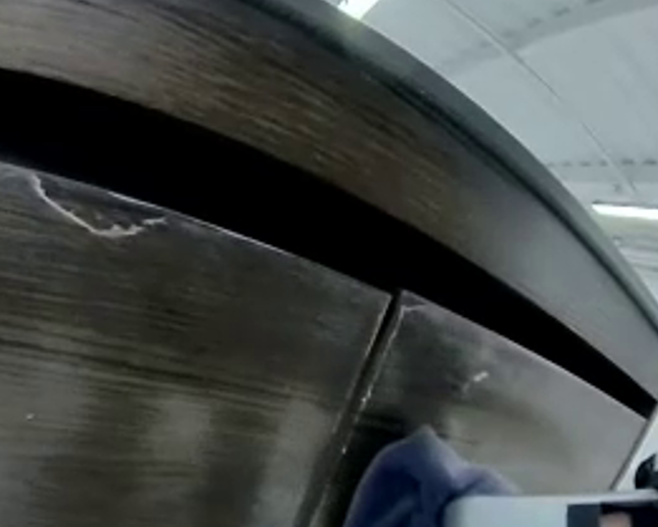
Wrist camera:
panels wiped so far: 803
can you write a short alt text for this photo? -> a close view of dark, streaky wood-grain panels with worn edges below a curved rim, with a bunched cloth at the bottom.
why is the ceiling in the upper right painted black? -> it isn't black, the ceiling up there looks pale grey or white.
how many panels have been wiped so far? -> 803 panels have been wiped so far.
Quick one: the surface at (346, 165) or the surface at (591, 321), which is farther out from the camera? -> The surface at (591, 321).
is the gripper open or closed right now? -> i can't tell, since its fingers aren't clearly visible in this shot.
